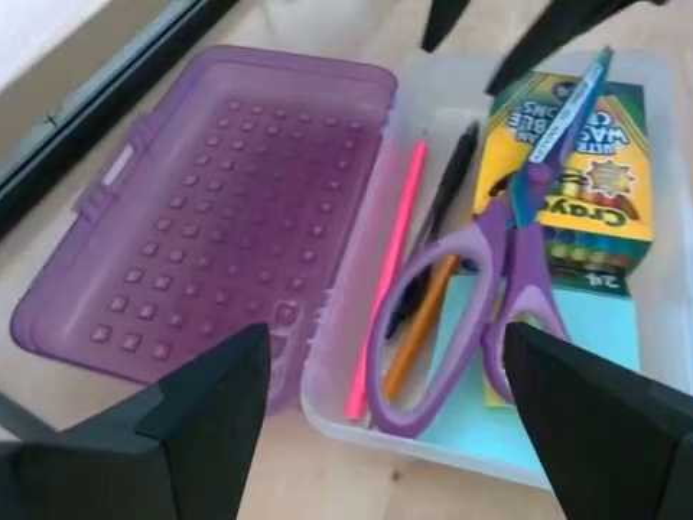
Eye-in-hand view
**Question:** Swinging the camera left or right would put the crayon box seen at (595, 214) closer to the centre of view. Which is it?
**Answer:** Right

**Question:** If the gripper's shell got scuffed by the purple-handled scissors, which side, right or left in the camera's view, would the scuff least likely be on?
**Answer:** Left

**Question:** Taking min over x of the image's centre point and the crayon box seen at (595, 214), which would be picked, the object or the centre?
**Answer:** The centre

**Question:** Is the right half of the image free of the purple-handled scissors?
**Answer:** No

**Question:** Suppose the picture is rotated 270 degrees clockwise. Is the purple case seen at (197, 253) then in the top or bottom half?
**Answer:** Bottom

